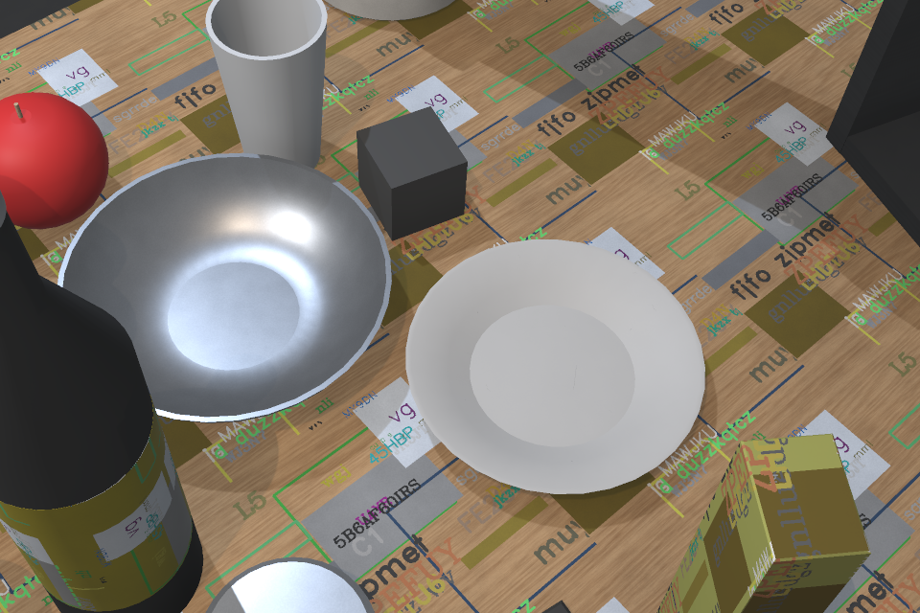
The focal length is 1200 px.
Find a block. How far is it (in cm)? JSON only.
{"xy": [411, 172], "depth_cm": 70.1}
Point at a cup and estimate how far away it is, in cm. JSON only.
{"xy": [273, 83], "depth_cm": 67.6}
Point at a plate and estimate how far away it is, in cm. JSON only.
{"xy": [555, 366], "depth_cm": 68.3}
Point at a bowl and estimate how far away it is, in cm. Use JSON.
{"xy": [235, 282], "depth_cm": 70.8}
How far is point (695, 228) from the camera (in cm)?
75.0
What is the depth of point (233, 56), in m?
0.661
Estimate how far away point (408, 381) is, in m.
0.654
